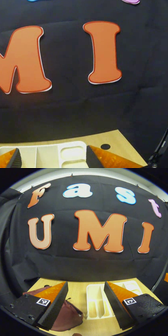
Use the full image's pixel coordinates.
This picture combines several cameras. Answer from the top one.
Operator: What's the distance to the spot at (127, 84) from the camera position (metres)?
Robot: 0.606
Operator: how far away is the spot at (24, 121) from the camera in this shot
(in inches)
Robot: 21.3
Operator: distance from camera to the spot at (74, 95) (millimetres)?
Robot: 555
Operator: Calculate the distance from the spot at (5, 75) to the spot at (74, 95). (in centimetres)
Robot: 30.6
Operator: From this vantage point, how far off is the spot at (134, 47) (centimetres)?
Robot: 55.3
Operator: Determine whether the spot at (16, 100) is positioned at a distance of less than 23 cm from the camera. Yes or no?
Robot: no
